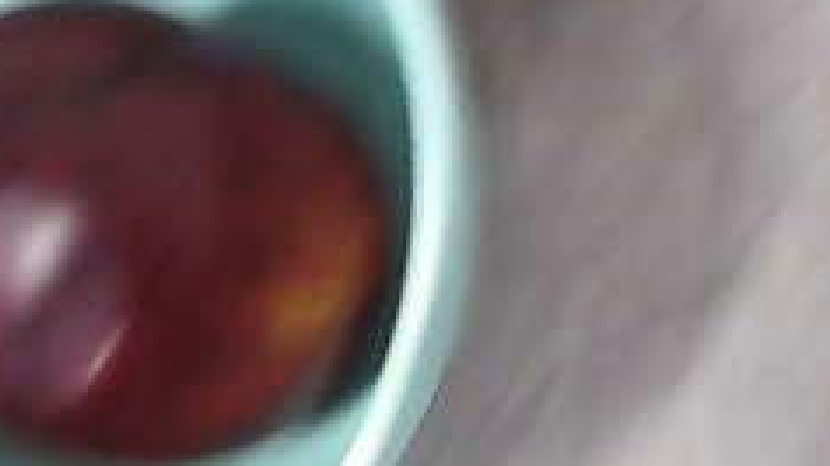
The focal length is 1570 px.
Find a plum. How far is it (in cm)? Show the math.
Pixel: (124, 229)
Edge pixels: (30, 439), (203, 33)
Size in the image = √((203 - 30)² + (439 - 33)²) = 441 px
Physical size ≈ 5.3 cm
Depth = focal length · physical size / size in the image = 1570 · 5.3 / 441 = 18.9 cm
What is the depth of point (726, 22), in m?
0.22
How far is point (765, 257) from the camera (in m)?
0.21
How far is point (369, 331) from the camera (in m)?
0.21
